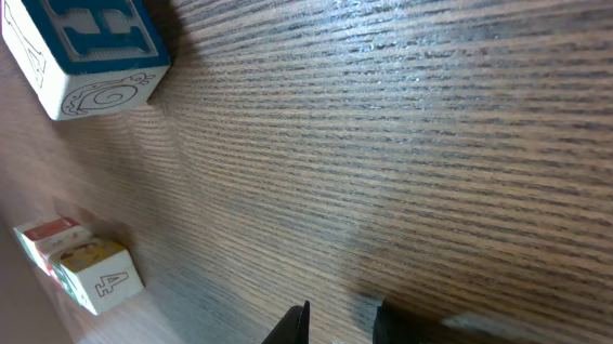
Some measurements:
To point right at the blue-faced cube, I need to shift 0.069 metres to the left and 0.069 metres up.
